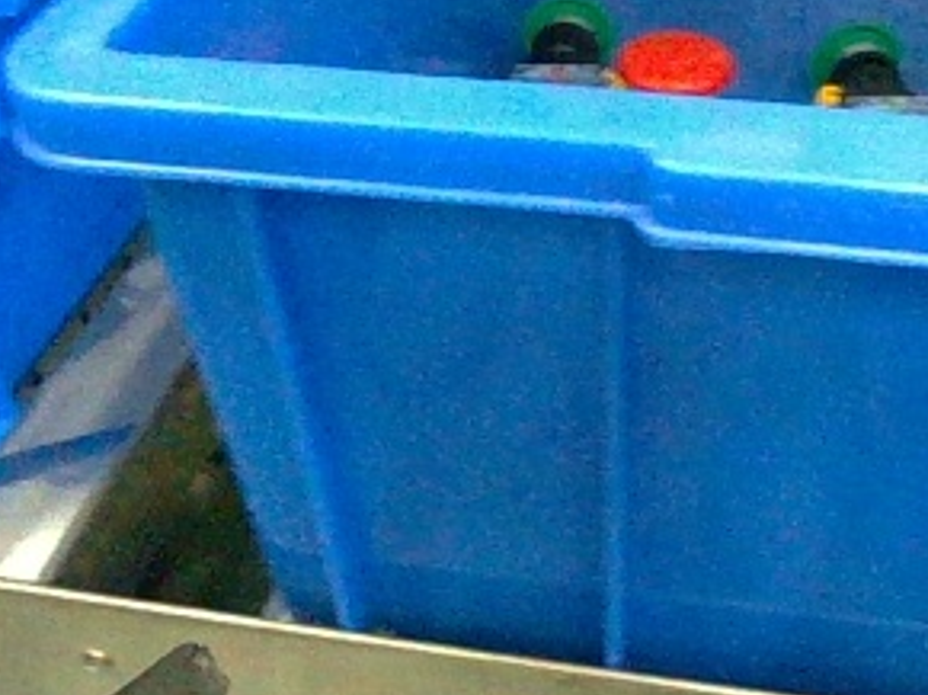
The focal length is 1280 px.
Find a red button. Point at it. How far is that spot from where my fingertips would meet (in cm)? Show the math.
Where the fingertips would meet: pixel (733, 687), depth ≈ 10.2 cm
Red button: pixel (644, 52), depth ≈ 52.3 cm
Ahead = object depth - fingertip depth = 52.3 - 10.2 = 42.1 cm
Right of the fingertips ≈ 0.1 cm
Down from the fingertips ≈ -17.0 cm
Total distance = √(ahead² + right² + down²) = √(42.1² + 0.1² + (-17.0)²) = 45.4 cm
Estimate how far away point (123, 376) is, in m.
0.39
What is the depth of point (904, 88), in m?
0.54
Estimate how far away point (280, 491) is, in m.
0.29
